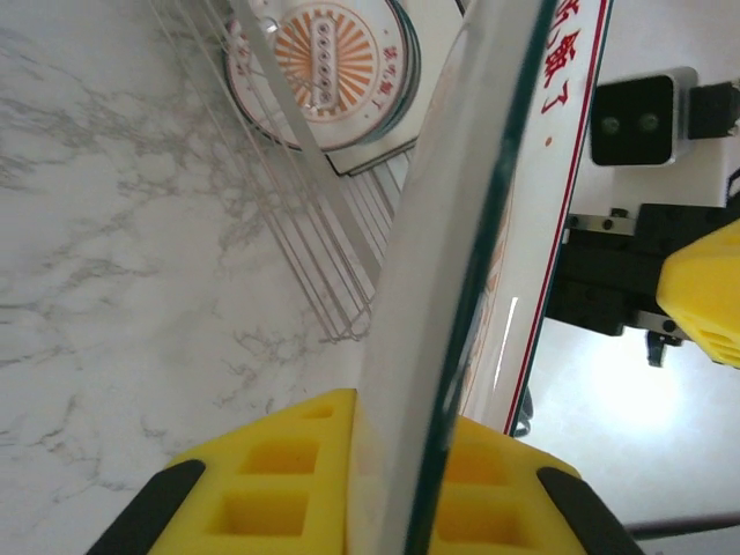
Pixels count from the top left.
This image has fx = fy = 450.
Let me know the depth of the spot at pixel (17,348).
22.7 centimetres
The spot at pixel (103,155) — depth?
30.9 centimetres
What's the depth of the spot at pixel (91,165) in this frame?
29.8 centimetres
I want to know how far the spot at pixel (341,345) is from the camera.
47.9 centimetres
